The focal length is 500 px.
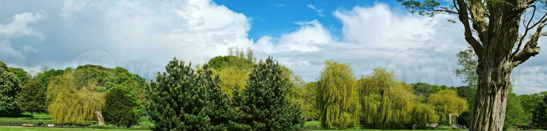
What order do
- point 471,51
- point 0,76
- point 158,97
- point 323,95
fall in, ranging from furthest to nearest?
point 0,76
point 471,51
point 323,95
point 158,97

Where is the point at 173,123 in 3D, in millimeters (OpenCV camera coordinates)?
(-4483, 2676, 23234)

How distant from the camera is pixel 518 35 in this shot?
10.5 metres

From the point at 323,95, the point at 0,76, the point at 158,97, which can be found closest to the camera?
the point at 158,97

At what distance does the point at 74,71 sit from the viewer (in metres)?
67.3

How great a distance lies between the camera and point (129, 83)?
261ft

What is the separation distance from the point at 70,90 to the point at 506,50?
1796 inches

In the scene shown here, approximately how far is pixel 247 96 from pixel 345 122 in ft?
66.5

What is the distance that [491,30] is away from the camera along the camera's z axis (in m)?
10.4

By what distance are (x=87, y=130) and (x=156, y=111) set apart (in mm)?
12601

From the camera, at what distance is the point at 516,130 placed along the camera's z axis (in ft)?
145

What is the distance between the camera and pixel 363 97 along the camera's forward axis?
4286 centimetres

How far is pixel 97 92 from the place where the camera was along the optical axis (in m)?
48.9

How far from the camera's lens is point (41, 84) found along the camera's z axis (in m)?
72.1

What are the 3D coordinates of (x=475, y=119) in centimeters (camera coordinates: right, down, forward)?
(454, 121, 1065)

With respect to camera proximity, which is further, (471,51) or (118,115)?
(471,51)

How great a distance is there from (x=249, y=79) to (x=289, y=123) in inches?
110

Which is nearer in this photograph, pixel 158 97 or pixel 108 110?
pixel 158 97

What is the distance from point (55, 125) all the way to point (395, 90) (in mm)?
29699

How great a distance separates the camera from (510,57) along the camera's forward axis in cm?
1037

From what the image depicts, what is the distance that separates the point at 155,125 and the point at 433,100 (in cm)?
3229

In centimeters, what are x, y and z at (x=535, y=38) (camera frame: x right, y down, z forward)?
(572, -60, 1029)
